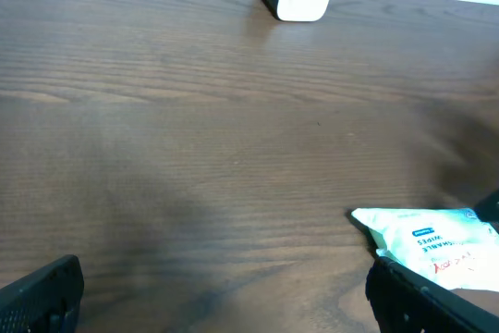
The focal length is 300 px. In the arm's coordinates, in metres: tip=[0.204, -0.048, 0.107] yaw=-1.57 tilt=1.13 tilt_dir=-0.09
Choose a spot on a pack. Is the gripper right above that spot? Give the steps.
Pack: pixel (438, 242)
Spot straight below the gripper: below the picture
Error right in the picture: about 0.182 m
Error up in the picture: about 0.062 m
Picture right, in the arm's axes = (cos(yaw), sin(yaw)) = (cos(-1.57), sin(-1.57)) = (0.001, -1.000)
Picture up, in the arm's axes = (-sin(yaw), cos(yaw)) = (1.000, 0.001)
Move = error right * picture right + error up * picture up = 0.182 * (0.001, -1.000) + 0.062 * (1.000, 0.001) = (0.062, -0.182) m
Target = tip + move = (0.204, -0.048) + (0.062, -0.182) = (0.266, -0.230) m
Length of the move = sqrt(0.062^2 + (-0.182)^2) = 0.192 m
Lined up (within 0.02 m)? 0.192 >= 0.02, so no
